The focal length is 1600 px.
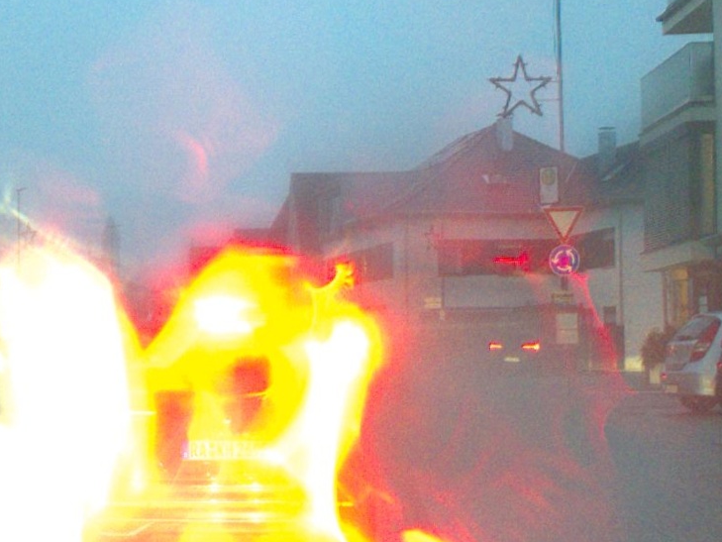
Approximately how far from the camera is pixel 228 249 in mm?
9179

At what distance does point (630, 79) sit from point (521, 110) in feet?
7.15

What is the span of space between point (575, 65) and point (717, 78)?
7450 millimetres

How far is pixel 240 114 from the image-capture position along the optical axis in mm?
9067

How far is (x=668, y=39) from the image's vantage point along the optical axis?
4457cm

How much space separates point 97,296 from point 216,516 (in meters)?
1.36

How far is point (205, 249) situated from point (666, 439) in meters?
12.2

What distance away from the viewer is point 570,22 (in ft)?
109

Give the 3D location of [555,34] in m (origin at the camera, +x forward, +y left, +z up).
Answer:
(33.41, -3.86, 4.55)

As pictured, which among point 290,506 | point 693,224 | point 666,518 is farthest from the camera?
point 693,224

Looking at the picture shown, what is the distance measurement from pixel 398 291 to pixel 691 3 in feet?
128

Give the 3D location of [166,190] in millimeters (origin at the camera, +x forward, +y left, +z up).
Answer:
(8874, 1080, 429)

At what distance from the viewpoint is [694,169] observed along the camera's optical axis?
3997cm

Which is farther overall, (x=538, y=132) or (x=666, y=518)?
(x=538, y=132)

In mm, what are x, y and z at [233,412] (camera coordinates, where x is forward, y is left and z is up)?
(9014, 720, -765)

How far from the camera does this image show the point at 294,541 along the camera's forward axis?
892 centimetres

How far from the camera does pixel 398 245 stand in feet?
262

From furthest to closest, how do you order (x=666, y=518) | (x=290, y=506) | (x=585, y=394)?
1. (x=585, y=394)
2. (x=666, y=518)
3. (x=290, y=506)

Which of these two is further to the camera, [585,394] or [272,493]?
[585,394]

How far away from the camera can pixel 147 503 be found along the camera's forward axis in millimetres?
8885

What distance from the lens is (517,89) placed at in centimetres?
3357

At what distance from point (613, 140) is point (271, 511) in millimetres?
25174

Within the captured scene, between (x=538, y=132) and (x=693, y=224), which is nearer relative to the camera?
(x=538, y=132)
